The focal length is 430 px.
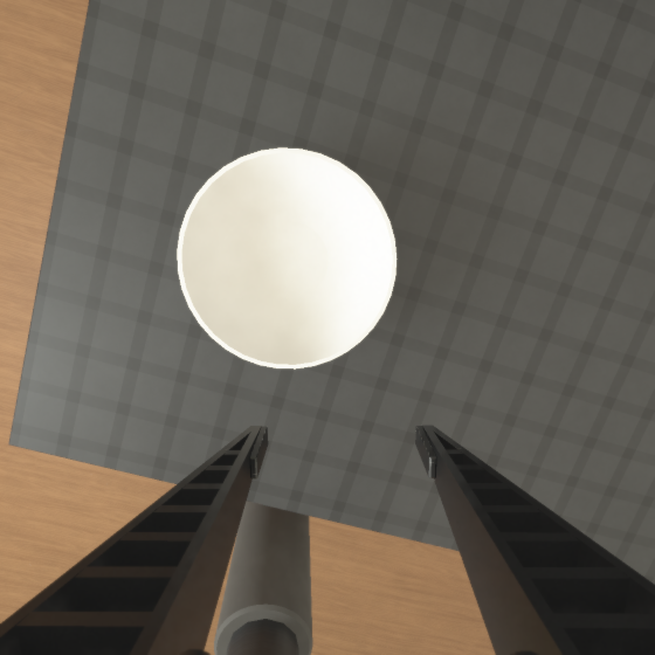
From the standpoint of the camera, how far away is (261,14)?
0.982 ft

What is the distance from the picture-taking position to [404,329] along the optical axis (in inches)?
13.92

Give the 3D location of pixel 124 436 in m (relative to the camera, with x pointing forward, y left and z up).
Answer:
(0.359, 0.170, -0.092)

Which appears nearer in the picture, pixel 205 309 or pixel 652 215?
pixel 205 309

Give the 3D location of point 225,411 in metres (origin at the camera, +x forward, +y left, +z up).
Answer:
(0.359, 0.086, -0.070)

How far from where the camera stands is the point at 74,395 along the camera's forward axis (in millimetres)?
349

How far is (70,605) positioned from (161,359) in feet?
0.954

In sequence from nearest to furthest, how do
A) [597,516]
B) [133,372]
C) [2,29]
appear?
1. [133,372]
2. [597,516]
3. [2,29]

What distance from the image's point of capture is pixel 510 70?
31.7cm

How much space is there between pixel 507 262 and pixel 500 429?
0.482 ft

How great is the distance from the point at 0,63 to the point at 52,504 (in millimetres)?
1144

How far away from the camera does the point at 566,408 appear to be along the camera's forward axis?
378mm

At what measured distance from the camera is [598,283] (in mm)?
356

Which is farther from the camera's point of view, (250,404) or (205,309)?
(250,404)

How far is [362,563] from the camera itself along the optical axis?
1.330 m

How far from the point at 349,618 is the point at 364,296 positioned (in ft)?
4.657

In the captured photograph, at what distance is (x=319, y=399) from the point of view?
36.2 cm

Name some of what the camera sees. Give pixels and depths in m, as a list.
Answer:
- bowl [287, 257]: 0.332 m
